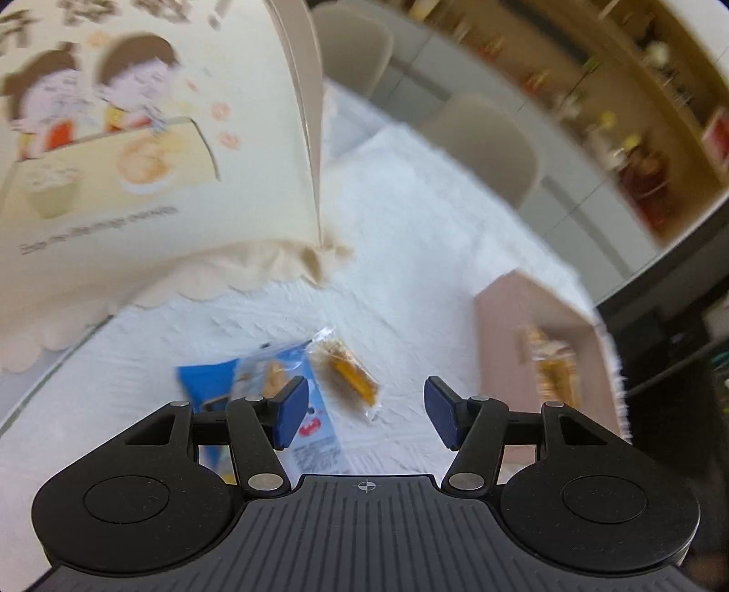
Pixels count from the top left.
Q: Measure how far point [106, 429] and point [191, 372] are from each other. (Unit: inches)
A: approximately 2.7 inches
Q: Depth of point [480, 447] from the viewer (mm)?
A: approximately 71 millimetres
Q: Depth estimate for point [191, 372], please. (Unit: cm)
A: approximately 19.4 centimetres
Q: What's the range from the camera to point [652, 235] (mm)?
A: approximately 999 millimetres
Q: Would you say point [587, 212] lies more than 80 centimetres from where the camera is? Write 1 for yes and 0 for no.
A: 1
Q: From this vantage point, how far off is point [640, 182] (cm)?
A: approximately 107.7 centimetres
